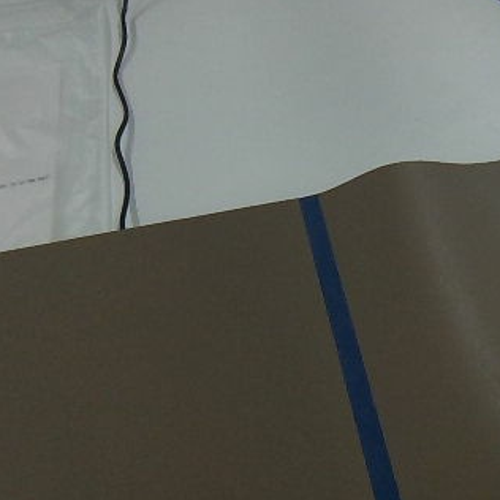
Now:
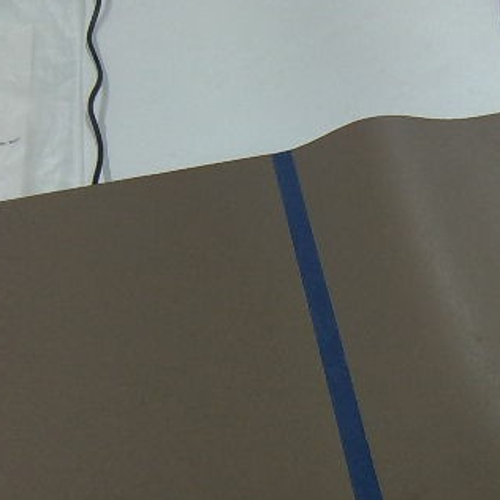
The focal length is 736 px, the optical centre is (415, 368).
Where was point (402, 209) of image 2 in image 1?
[426, 252]
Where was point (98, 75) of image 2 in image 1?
[124, 113]
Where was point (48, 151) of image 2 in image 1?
[76, 188]
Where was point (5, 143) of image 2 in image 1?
[35, 180]
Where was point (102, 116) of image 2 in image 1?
[128, 153]
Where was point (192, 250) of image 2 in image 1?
[224, 293]
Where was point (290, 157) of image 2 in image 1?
[317, 202]
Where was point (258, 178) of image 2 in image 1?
[286, 222]
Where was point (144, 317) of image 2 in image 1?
[179, 358]
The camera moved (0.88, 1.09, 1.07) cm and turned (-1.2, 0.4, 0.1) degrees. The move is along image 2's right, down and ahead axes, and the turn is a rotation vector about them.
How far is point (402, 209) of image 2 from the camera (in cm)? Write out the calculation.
Match in image 1: (426, 252)
Lens distortion: small
Without the rotation = (426, 252) rotated by (1.2, -0.4, -0.1) degrees = (421, 236)
Disparity in y = 236 - 209 = 27 px
Pixels from centre = 236 - 368 = -132 px
Depth = (focal length × move down - pixels from centre × move ahead) / disparity = (736 × 1.09 - (-132) × 1.07) / 27 = (802.24 - (-141.24)) / 27 = 943.48 / 27 = 34.9 cm
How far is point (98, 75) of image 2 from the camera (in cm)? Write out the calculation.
Match in image 1: (124, 113)
Lens distortion: small
Without the rotation = (124, 113) rotated by (1.2, -0.4, -0.1) degrees = (115, 95)
Disparity in y = 95 - 75 = 20 px
Pixels from centre = 95 - 368 = -273 px
Depth = (focal length × move down - pixels from centre × move ahead) / disparity = (736 × 1.09 - (-273) × 1.07) / 20 = (802.24 - (-292.11)) / 20 = 1094.35 / 20 = 54.7 cm
